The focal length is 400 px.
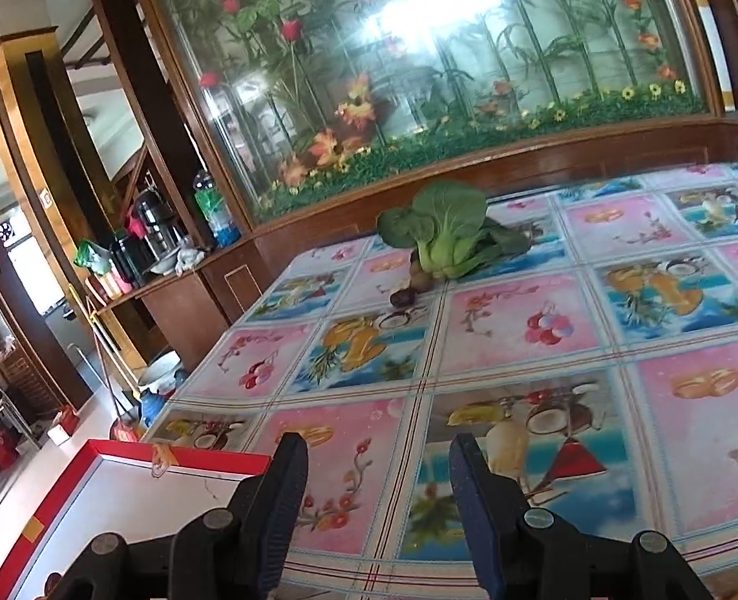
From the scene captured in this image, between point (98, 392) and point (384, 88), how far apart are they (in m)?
3.333

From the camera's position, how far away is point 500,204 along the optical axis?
528 mm

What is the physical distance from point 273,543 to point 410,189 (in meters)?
1.212

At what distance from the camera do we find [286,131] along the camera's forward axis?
128.7 centimetres

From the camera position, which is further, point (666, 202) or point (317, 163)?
point (317, 163)

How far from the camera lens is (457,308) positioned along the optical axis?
0.359m

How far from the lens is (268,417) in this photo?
0.318 m

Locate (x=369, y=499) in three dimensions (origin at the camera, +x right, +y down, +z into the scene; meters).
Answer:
(0.000, 0.113, 0.207)

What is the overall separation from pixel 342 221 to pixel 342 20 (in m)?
0.696

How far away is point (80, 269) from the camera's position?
1.616 metres

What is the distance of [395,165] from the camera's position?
1.245 meters

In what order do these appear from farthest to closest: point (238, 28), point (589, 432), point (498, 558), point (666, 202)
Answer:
point (238, 28) → point (666, 202) → point (589, 432) → point (498, 558)

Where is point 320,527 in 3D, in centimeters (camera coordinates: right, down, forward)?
(-2.9, 13.0, 20.0)

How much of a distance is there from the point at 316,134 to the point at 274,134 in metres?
0.157

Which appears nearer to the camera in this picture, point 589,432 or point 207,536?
point 207,536

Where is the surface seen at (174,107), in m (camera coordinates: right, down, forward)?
(-0.816, -0.834, 1.402)

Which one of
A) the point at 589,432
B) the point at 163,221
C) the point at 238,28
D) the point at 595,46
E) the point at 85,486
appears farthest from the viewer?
the point at 163,221

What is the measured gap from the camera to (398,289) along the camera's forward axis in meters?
0.445

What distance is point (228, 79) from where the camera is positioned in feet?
4.012

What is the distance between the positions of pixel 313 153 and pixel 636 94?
1.098 meters

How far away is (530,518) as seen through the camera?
6.9 centimetres

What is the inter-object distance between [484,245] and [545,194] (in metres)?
0.180

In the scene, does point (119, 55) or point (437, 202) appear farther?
point (119, 55)
